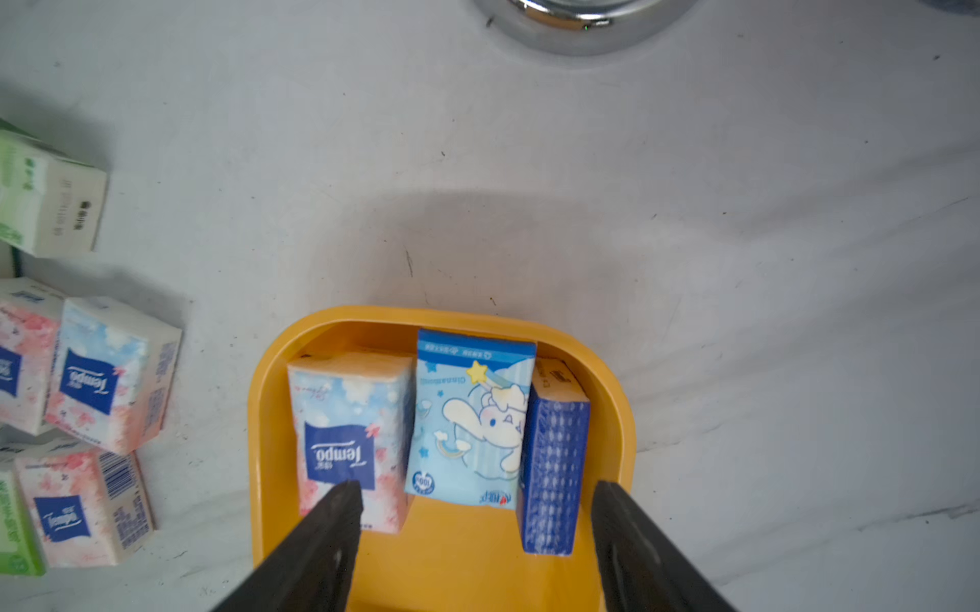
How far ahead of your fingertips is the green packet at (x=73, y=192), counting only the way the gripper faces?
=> 129 millimeters
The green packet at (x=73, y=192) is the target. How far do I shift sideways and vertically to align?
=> 223 millimeters to the left, 56 millimeters up
